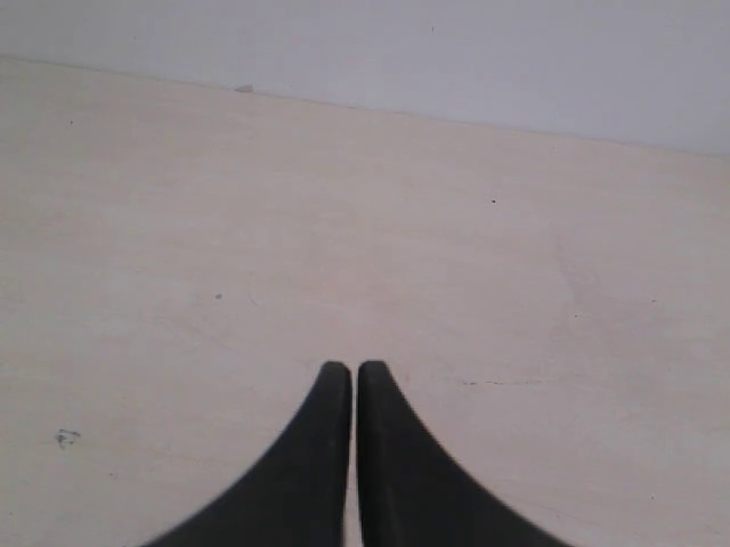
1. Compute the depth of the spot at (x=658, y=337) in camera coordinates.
36.9 centimetres
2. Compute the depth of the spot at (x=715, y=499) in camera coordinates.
27.8 centimetres
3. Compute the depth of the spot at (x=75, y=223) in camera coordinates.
42.3 centimetres
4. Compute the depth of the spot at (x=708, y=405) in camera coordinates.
32.7 centimetres
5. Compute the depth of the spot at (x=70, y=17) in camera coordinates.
63.3 centimetres
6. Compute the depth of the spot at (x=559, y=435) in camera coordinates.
30.1 centimetres
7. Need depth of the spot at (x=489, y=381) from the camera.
32.8 centimetres
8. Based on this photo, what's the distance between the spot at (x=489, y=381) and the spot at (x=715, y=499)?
12.1 centimetres
